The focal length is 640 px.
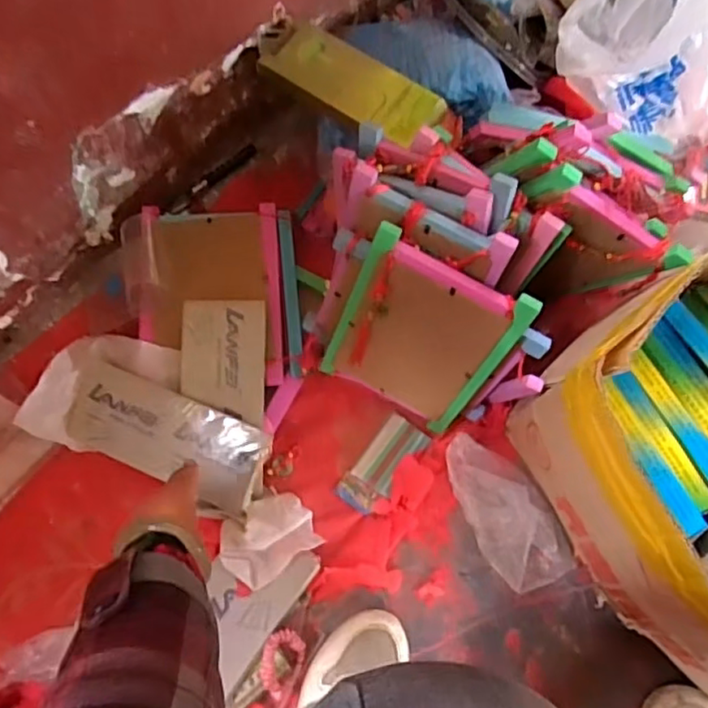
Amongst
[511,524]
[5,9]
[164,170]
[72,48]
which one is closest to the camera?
[5,9]

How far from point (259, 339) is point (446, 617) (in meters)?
0.347

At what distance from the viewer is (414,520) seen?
67.9 centimetres

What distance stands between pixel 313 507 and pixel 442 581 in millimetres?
155

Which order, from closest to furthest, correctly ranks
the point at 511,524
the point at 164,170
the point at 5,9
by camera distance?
the point at 5,9
the point at 511,524
the point at 164,170

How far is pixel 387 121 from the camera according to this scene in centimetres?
67.7

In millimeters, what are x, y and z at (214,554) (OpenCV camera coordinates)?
(-138, 199, 635)

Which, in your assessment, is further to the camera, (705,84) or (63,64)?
(705,84)

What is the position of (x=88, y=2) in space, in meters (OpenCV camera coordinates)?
(-0.215, -0.284, 0.516)

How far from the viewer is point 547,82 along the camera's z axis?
806mm

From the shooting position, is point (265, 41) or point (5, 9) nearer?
point (5, 9)

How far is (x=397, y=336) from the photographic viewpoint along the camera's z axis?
64.0cm

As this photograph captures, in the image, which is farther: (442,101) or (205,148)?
(205,148)

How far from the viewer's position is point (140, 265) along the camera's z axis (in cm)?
68.4

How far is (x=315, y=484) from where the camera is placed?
2.270 ft

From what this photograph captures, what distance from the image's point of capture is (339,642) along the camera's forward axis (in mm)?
617

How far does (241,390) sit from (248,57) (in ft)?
1.246

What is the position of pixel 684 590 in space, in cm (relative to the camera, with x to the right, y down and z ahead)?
(23.5, 16.8, 45.5)

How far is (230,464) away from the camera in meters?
0.633

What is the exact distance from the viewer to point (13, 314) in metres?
0.705

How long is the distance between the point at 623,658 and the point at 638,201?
448 millimetres

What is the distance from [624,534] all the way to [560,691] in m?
0.240
